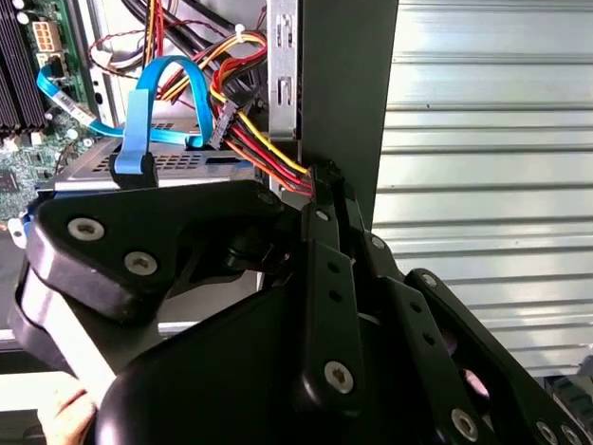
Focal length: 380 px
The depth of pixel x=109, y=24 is 27.2 centimetres.
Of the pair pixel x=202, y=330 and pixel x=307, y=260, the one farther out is pixel x=307, y=260.
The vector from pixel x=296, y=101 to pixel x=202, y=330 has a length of 11.1 centimetres.
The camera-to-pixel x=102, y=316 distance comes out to 7.0 centimetres.
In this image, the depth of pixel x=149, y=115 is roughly 13.1 centimetres.
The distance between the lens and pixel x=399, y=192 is 37.2 centimetres.
